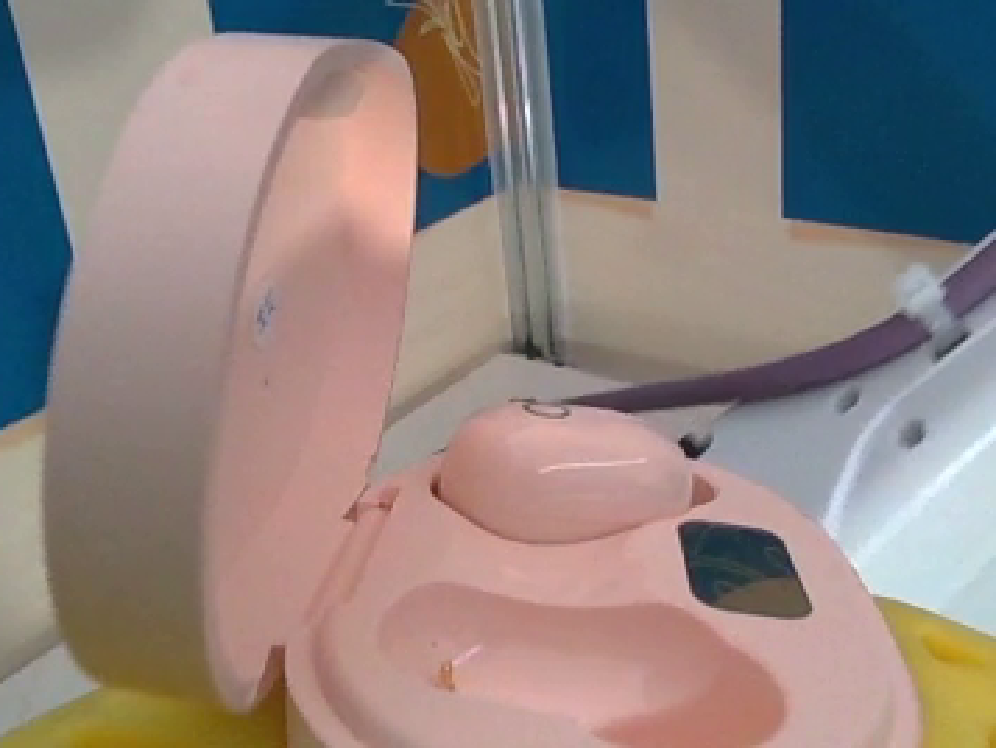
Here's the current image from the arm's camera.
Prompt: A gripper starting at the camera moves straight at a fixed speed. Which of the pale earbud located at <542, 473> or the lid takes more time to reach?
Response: The pale earbud.

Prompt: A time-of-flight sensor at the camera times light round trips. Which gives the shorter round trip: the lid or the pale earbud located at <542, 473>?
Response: The lid.

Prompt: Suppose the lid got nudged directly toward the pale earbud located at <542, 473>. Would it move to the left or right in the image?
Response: Right.

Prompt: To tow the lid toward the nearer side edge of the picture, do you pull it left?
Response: Yes.

